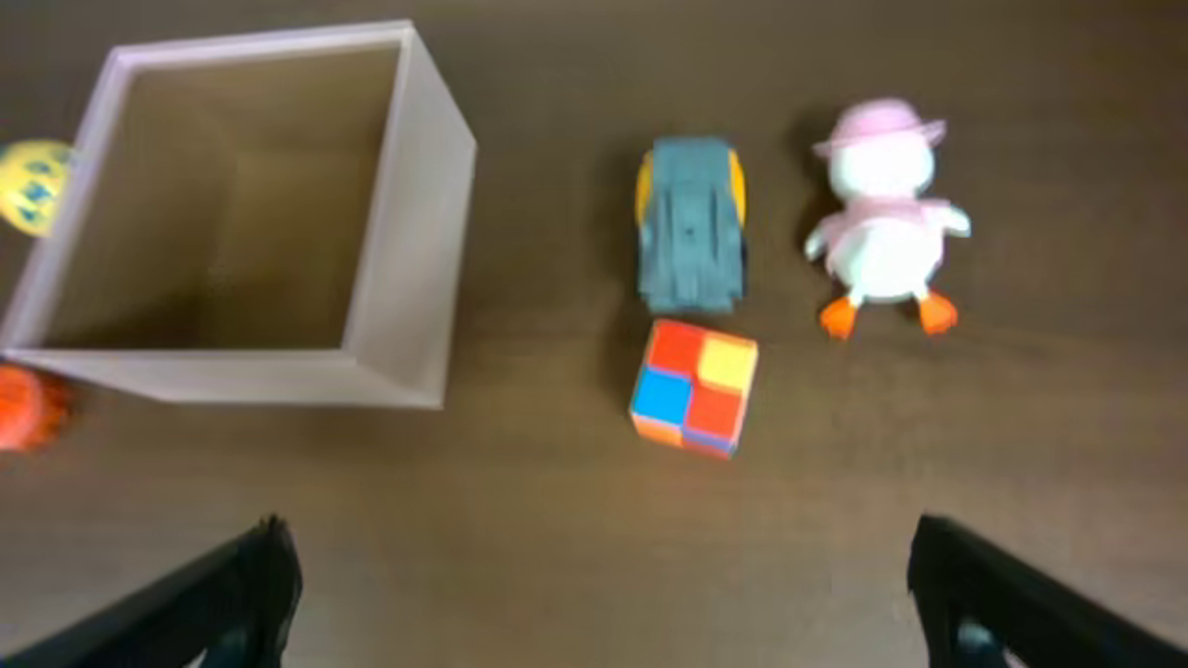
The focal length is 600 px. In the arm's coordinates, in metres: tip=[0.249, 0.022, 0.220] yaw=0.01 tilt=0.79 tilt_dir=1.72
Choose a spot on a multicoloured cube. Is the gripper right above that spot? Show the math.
Multicoloured cube: at (698, 360)
Going straight down, the gripper lands at: (654, 552)
Error right in the image ≈ 0.026 m
Error up in the image ≈ 0.087 m
Image right, in the arm's axes = (cos(yaw), sin(yaw)) = (cos(0.01), sin(0.01)) = (1.000, 0.010)
Image up, in the arm's axes = (-sin(yaw), cos(yaw)) = (-0.010, 1.000)
Move = error right × image right + error up × image up = 0.026 × (1.000, 0.010) + 0.087 × (-0.010, 1.000) = (0.025, 0.087) m
New position = tip + move = (0.249, 0.022) + (0.025, 0.087) = (0.274, 0.109) m
Distance to move = √(0.025² + 0.087²) = 0.091 m
Lined up (within 0.02 m)? 0.091 ≥ 0.02, so no
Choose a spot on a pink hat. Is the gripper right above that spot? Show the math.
Pink hat: at (873, 119)
Going straight down, the gripper lands at: (654, 552)
Error right in the image ≈ 0.125 m
Error up in the image ≈ 0.216 m
Image right, in the arm's axes = (cos(yaw), sin(yaw)) = (cos(0.01), sin(0.01)) = (1.000, 0.010)
Image up, in the arm's axes = (-sin(yaw), cos(yaw)) = (-0.010, 1.000)
Move = error right × image right + error up × image up = 0.125 × (1.000, 0.010) + 0.216 × (-0.010, 1.000) = (0.123, 0.217) m
New position = tip + move = (0.249, 0.022) + (0.123, 0.217) = (0.372, 0.239) m
Distance to move = √(0.123² + 0.217²) = 0.249 m
Lined up (within 0.02 m)? 0.249 ≥ 0.02, so no
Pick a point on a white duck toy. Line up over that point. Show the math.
White duck toy: at (880, 240)
Going straight down, the gripper lands at: (654, 552)
Error right in the image ≈ 0.120 m
Error up in the image ≈ 0.148 m
Image right, in the arm's axes = (cos(yaw), sin(yaw)) = (cos(0.01), sin(0.01)) = (1.000, 0.010)
Image up, in the arm's axes = (-sin(yaw), cos(yaw)) = (-0.010, 1.000)
Move = error right × image right + error up × image up = 0.120 × (1.000, 0.010) + 0.148 × (-0.010, 1.000) = (0.119, 0.149) m
New position = tip + move = (0.249, 0.022) + (0.119, 0.149) = (0.368, 0.171) m
Distance to move = √(0.119² + 0.149²) = 0.191 m
Lined up already (within 0.02 m)? 0.191 ≥ 0.02, so no
